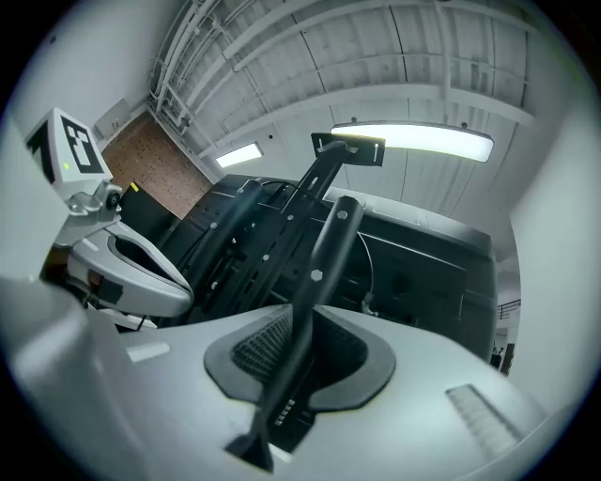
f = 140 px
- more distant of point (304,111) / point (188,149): Point (188,149).
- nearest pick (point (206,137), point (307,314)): Point (307,314).
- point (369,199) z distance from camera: 0.390 m.
